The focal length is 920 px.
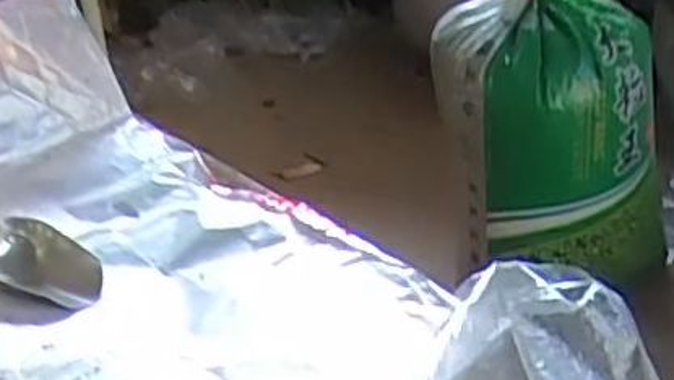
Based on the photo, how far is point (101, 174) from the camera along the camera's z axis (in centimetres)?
128.9

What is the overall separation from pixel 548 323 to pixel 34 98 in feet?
2.836

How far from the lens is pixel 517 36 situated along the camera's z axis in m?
1.227

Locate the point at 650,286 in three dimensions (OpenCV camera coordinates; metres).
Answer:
(0.498, 0.154, 1.475)

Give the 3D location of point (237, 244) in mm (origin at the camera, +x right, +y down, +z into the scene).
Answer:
(-120, 66, 1110)

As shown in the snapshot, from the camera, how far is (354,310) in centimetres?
99.7

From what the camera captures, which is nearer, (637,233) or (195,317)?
(195,317)

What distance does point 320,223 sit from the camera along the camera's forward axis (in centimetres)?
112.9

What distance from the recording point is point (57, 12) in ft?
4.522

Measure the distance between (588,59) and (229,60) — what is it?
4.459 feet

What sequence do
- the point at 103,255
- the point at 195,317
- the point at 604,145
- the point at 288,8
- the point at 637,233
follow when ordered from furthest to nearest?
the point at 288,8
the point at 637,233
the point at 604,145
the point at 103,255
the point at 195,317

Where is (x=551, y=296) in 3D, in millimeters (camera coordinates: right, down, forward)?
(199, 99, 857)

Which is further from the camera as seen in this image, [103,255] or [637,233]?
[637,233]

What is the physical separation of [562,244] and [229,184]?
47.6cm

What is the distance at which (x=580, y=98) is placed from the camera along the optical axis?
1.203m

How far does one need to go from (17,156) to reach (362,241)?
56.9 centimetres

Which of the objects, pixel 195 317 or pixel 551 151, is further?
pixel 551 151

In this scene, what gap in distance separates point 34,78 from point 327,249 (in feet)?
1.871

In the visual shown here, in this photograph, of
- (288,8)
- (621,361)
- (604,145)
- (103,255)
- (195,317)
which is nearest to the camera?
(621,361)

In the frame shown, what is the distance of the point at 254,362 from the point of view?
89.8cm

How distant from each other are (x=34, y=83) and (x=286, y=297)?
1.963ft

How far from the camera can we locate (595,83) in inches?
46.74

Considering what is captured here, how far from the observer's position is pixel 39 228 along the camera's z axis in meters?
1.101
